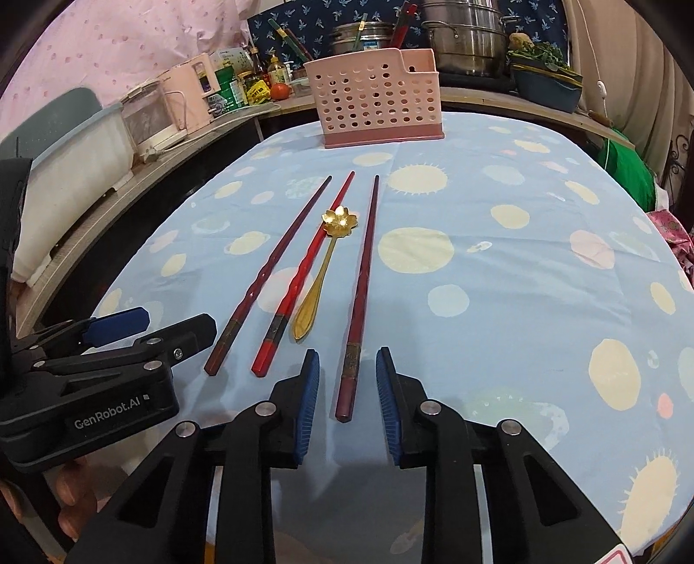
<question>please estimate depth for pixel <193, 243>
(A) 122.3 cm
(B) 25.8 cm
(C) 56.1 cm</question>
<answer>(B) 25.8 cm</answer>
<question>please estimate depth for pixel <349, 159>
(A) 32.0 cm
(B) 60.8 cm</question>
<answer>(A) 32.0 cm</answer>
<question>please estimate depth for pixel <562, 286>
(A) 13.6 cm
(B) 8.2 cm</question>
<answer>(A) 13.6 cm</answer>
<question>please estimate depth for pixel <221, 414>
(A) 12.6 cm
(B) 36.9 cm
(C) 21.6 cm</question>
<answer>(A) 12.6 cm</answer>
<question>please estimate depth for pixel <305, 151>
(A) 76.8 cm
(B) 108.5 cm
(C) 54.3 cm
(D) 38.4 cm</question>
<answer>(D) 38.4 cm</answer>
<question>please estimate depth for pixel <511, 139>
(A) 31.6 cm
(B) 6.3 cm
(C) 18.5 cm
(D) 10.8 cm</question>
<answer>(A) 31.6 cm</answer>
